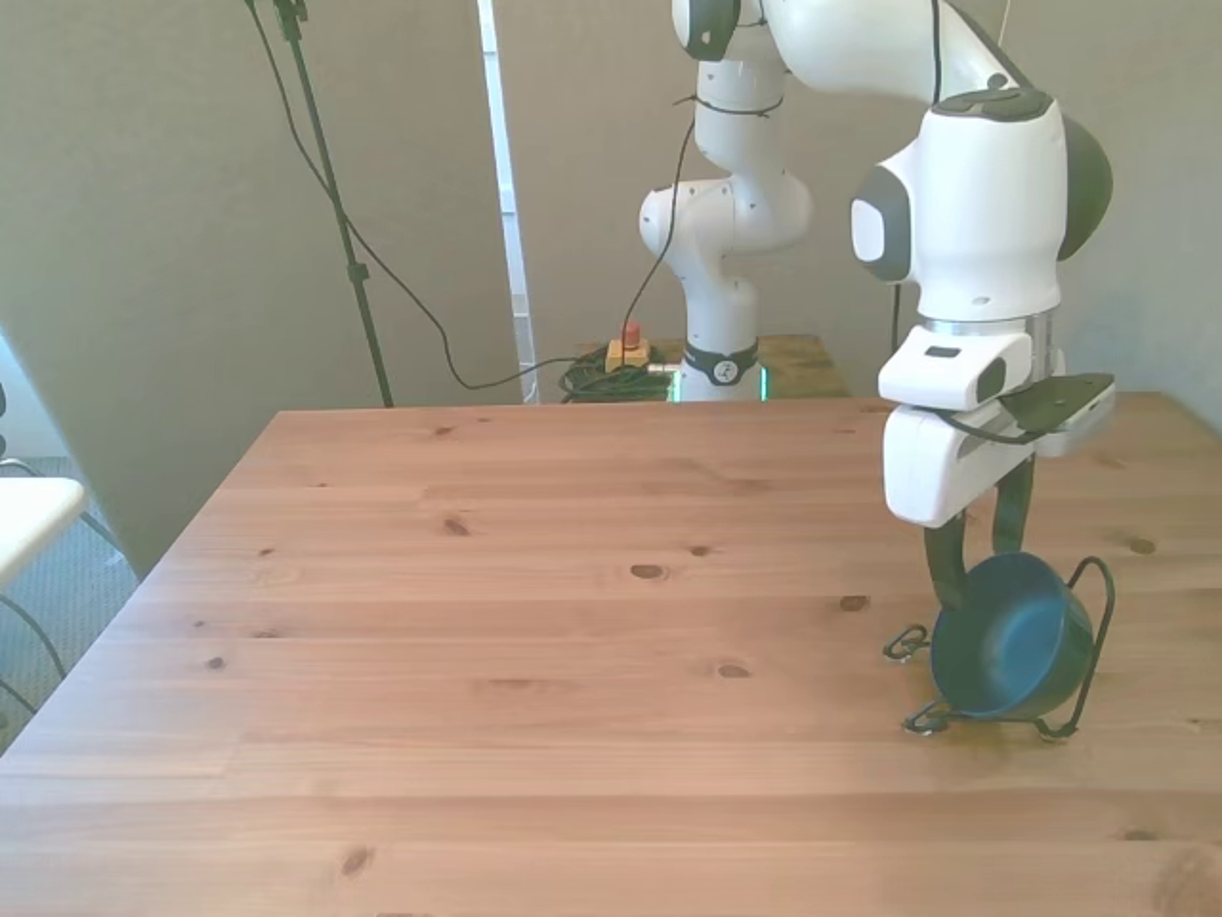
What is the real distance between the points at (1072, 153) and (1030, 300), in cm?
14.3
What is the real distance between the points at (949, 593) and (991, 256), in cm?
24.3
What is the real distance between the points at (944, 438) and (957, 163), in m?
0.164
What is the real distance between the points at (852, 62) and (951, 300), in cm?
28.2
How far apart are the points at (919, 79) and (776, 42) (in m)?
0.130
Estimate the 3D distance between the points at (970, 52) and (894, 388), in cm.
31.6
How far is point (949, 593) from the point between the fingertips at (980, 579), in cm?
5.3
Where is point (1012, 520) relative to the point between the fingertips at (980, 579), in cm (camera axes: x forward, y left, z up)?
0.4, -2.8, 4.6
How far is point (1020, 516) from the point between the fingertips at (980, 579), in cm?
5.8
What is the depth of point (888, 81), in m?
0.648
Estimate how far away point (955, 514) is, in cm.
51.7
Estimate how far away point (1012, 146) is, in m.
0.434
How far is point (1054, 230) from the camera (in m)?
0.453
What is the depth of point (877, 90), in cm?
66.3
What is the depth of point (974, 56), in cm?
59.6
